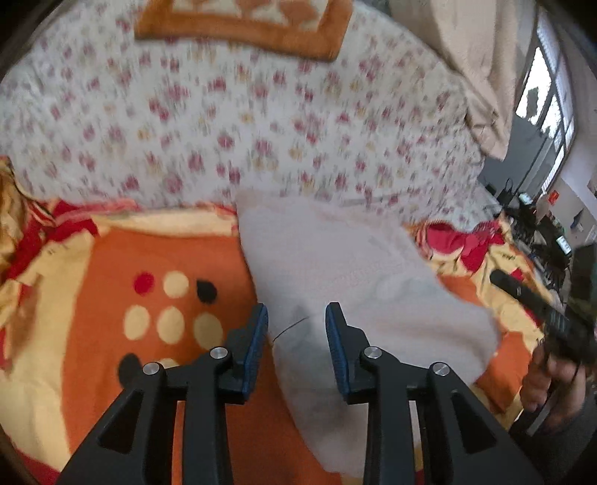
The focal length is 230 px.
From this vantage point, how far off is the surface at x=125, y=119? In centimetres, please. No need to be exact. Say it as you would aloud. Twenty-five centimetres.
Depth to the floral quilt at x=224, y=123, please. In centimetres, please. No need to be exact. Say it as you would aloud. Thirty-two centimetres.
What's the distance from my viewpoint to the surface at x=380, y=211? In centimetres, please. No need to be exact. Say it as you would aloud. Forty-eight centimetres.
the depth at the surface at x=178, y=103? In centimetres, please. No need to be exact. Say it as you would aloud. Twenty-eight centimetres.
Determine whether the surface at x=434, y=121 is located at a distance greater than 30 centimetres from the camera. Yep.
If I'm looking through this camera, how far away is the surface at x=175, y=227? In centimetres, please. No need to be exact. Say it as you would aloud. Thirty centimetres.
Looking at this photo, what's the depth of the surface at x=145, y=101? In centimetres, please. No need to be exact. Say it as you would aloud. Twenty-six centimetres.
